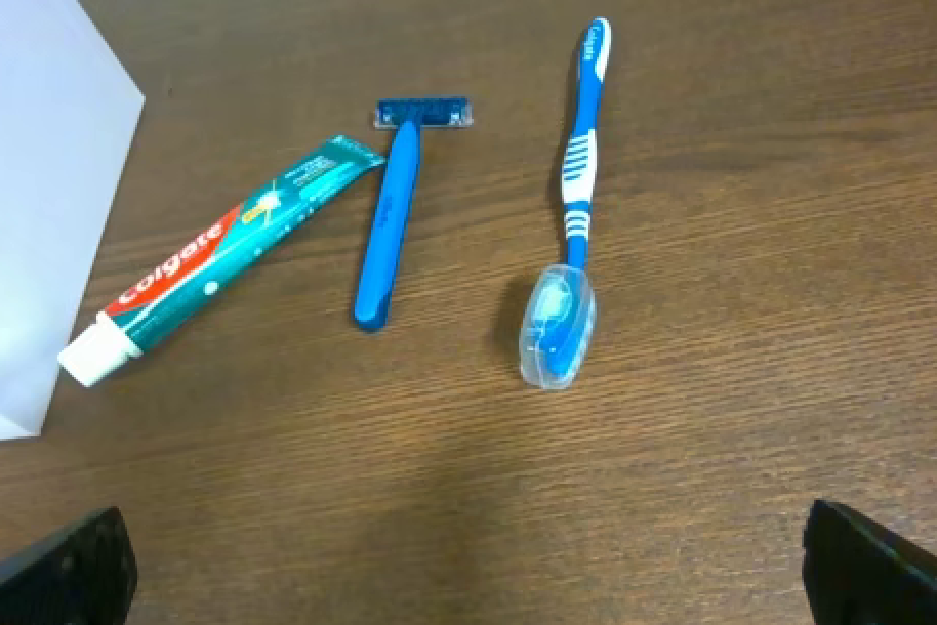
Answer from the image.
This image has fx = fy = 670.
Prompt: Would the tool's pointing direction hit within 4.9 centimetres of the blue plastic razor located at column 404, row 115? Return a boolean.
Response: True

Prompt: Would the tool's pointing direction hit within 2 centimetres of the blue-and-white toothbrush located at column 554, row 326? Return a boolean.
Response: False

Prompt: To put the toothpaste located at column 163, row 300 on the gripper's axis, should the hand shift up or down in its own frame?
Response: For pointing at the toothpaste located at column 163, row 300, the required vertical shift in gripper coordinates is down.

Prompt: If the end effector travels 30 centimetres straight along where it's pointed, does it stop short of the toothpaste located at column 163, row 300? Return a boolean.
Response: False

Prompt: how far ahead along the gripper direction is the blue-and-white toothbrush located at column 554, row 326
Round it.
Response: To be level with the blue-and-white toothbrush located at column 554, row 326, the gripper must still advance 11 centimetres.

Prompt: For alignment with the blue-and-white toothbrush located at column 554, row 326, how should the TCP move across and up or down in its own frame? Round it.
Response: Aligning the claw with the blue-and-white toothbrush located at column 554, row 326 in the end effector's frame takes 3 centimetres to the right and 2 centimetres down.

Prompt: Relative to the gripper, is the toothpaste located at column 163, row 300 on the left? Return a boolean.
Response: True

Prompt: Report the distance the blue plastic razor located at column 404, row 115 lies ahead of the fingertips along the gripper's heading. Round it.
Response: Ignoring sideways offset, the blue plastic razor located at column 404, row 115 is ahead of the fingertips along the gripper's axis by 23 centimetres.

